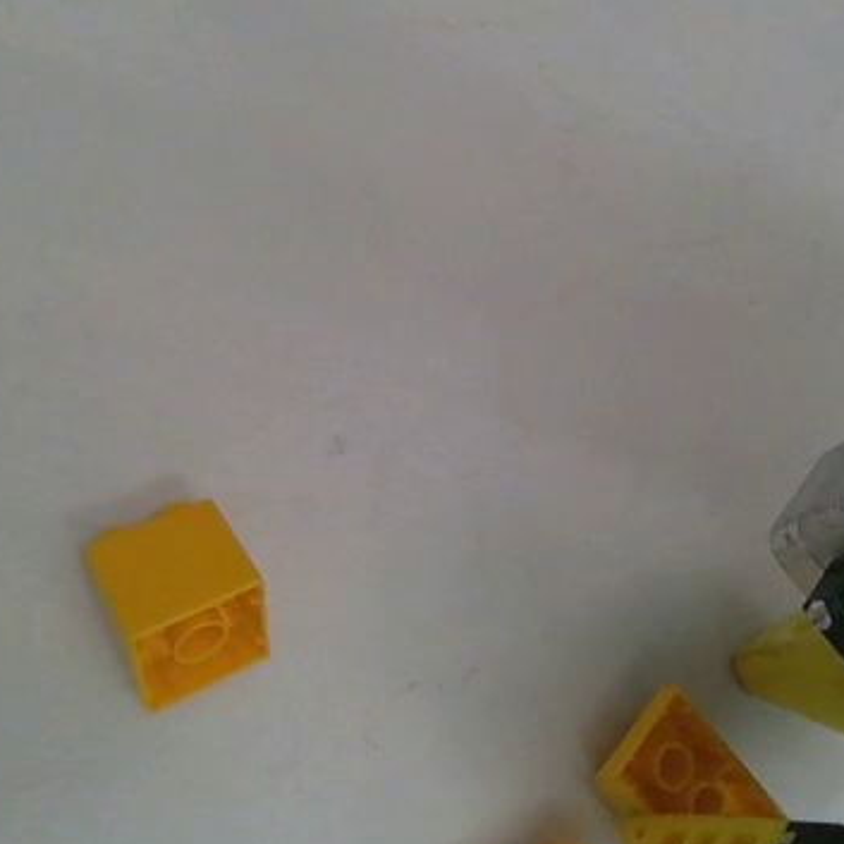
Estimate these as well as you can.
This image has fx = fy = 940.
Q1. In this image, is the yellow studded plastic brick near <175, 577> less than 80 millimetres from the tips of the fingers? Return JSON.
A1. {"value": false}

